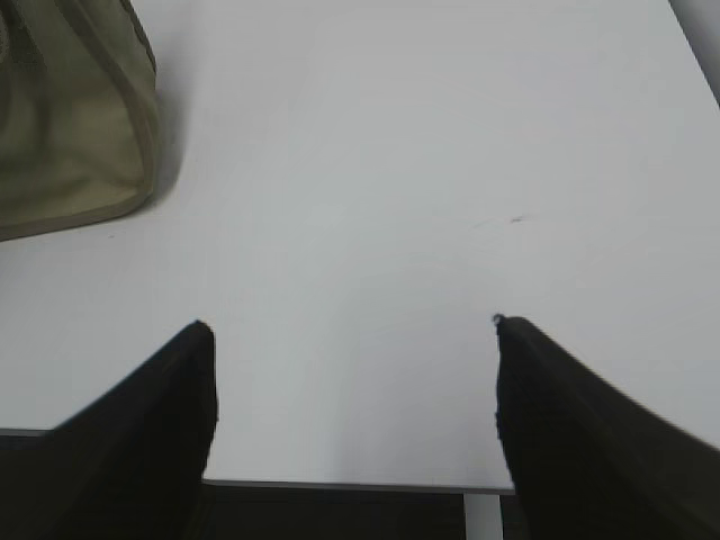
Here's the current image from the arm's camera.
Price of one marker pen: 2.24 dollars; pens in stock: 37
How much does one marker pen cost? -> One marker pen costs 2.24 dollars.
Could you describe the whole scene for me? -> A plain, pale surface fills most of the view, with a couple of small dark marks on it. Something olive-brown pokes in at the upper left, and dark, blurry shapes reach in from the lower corners. Beyond the near edge of the surface it is mostly dark.
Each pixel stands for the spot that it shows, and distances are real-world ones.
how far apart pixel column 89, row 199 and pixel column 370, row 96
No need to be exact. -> ~23 cm
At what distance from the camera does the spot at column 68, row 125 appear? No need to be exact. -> ~37 cm
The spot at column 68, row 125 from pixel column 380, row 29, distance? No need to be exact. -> ~28 cm
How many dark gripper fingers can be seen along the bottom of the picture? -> Two
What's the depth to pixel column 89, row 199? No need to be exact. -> ~40 cm
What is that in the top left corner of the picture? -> Something olive-brown with a curved edge, possibly fabric
